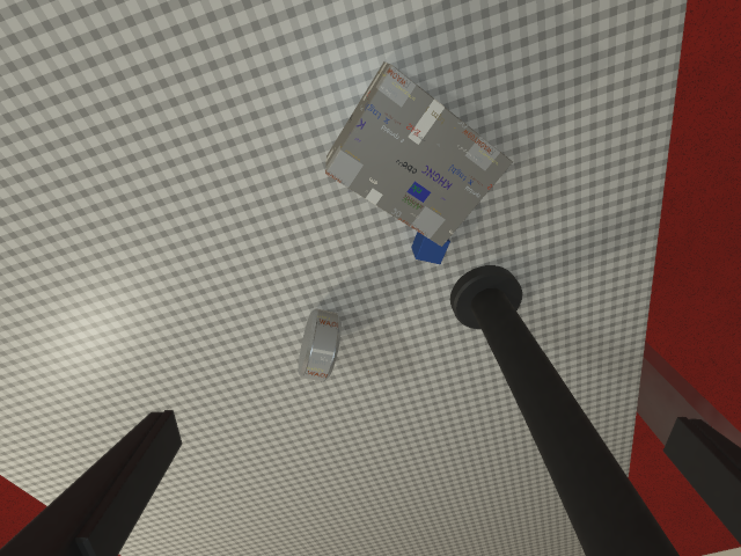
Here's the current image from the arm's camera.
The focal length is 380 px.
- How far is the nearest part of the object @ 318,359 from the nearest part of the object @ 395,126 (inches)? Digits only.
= 5.8
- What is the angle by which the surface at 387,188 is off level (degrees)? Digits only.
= 0
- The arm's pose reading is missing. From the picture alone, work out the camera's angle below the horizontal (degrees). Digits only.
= 58
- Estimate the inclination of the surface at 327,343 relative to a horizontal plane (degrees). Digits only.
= 45
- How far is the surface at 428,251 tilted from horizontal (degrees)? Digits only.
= 0
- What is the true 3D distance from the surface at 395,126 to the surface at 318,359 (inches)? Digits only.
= 10.1
